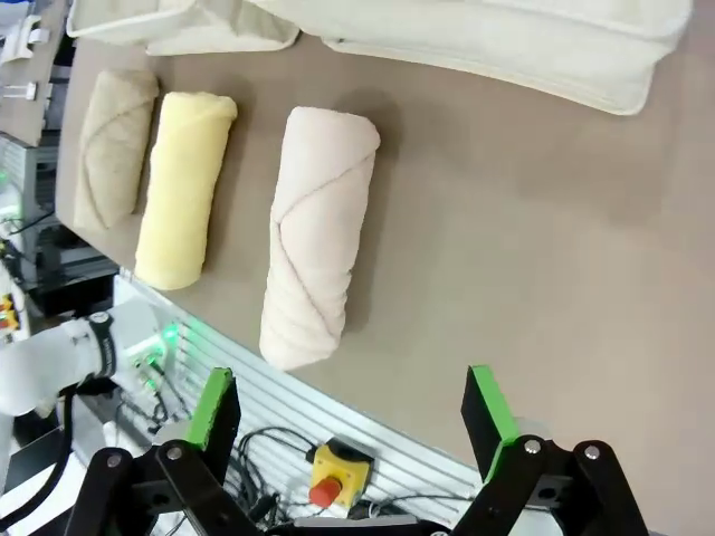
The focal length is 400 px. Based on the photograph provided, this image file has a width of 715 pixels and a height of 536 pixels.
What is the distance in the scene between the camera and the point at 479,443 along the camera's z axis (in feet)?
0.37

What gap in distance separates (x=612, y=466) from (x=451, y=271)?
0.25 meters

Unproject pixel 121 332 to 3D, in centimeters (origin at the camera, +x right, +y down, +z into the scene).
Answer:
(-45.3, 11.0, 68.1)

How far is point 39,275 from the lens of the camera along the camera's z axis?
1.40 meters

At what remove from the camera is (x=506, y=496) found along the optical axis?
7.6 centimetres

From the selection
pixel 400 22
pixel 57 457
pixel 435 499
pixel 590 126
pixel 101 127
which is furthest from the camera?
pixel 57 457

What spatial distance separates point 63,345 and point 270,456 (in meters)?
0.42

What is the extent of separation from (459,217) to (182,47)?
382 mm

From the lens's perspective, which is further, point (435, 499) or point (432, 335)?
point (435, 499)

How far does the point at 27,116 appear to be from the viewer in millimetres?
1150

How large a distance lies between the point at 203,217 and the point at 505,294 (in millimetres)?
308

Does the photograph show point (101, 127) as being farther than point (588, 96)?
Yes

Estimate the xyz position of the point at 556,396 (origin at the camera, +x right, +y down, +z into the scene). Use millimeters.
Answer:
(165, 101, 298)

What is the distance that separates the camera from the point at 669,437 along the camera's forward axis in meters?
0.25

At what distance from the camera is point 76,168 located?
59.2cm

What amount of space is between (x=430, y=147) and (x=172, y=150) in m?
0.24

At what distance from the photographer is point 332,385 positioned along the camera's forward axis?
397mm

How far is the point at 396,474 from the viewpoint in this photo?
0.56 meters

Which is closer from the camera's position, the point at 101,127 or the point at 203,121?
the point at 203,121

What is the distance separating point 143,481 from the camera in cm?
8.3

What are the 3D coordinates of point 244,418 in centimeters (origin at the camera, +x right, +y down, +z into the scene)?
(-20.8, 26.2, 69.0)

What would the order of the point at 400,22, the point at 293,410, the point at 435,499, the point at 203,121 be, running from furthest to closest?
the point at 293,410 > the point at 435,499 > the point at 203,121 > the point at 400,22

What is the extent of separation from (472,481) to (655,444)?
11.78 inches
